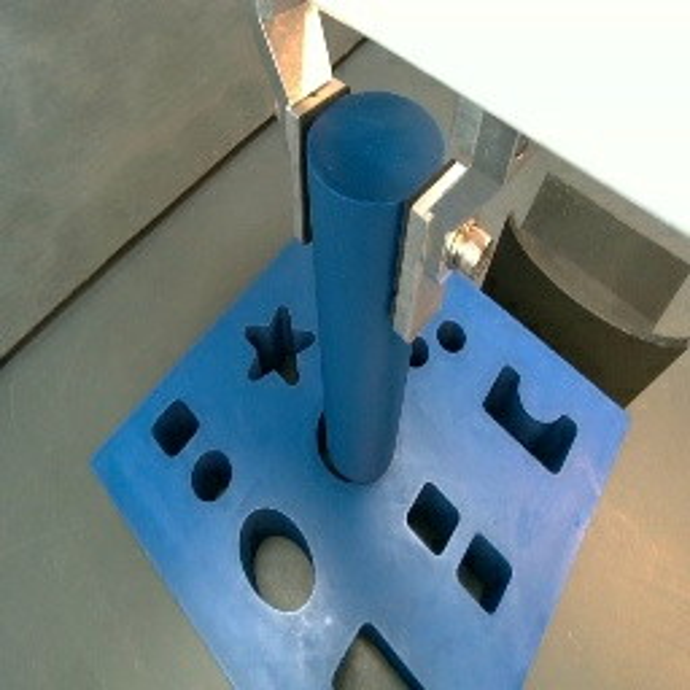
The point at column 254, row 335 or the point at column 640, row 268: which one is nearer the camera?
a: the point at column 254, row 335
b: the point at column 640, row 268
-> a
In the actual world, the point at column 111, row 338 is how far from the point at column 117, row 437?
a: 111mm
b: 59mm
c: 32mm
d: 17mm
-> a
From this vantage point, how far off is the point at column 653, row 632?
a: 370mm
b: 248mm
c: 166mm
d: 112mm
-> b
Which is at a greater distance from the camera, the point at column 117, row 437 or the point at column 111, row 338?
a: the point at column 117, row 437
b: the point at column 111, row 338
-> b
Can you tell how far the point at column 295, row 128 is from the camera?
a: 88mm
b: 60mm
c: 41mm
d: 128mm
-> d
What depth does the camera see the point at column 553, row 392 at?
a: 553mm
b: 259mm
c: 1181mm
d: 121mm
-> b
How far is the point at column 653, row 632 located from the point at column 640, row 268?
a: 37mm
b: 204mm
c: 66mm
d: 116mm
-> b
